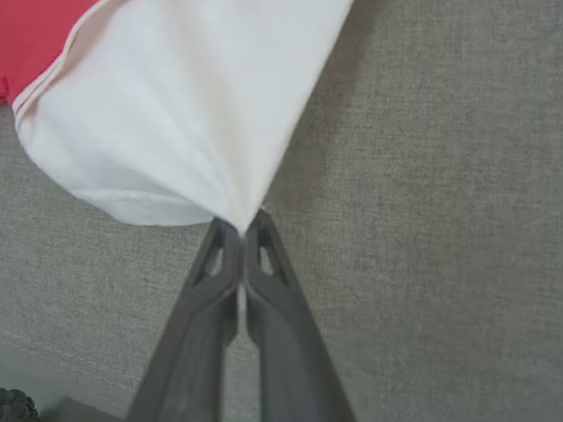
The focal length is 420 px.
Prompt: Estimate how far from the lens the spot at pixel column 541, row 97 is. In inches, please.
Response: About 4.7 in.

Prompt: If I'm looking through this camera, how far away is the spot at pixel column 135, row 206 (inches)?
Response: About 5.8 in.

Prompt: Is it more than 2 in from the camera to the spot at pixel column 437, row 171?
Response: Yes.

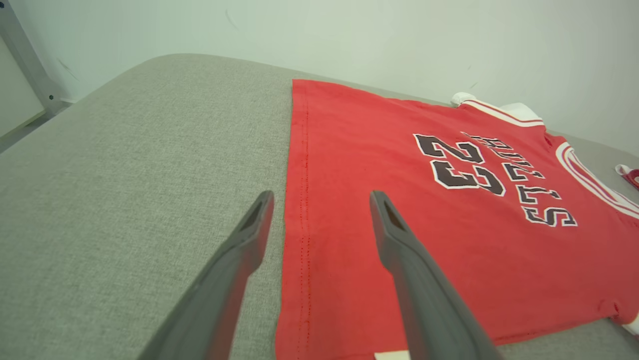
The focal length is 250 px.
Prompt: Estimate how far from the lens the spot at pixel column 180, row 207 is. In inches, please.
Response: About 6.9 in.

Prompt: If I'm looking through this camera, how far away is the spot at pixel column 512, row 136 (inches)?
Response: About 12.9 in.

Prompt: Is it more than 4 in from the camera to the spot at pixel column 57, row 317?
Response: Yes.

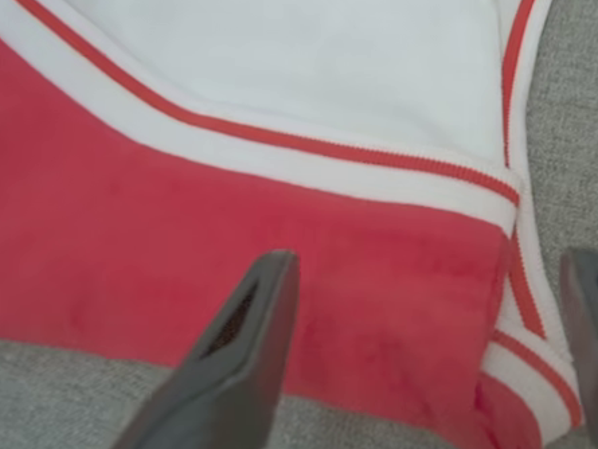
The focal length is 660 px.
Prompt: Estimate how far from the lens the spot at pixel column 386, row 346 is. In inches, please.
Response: About 4.8 in.

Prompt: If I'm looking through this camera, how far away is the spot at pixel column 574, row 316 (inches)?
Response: About 3.6 in.

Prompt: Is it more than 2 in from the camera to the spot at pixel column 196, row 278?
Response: Yes.

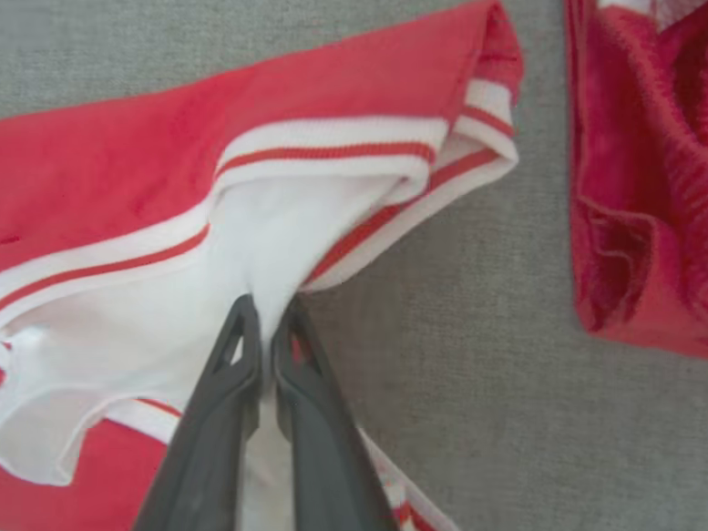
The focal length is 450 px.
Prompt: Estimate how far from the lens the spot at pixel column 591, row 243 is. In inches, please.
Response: About 5.2 in.

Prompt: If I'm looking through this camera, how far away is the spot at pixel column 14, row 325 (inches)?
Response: About 4.6 in.

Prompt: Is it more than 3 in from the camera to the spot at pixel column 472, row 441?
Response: Yes.

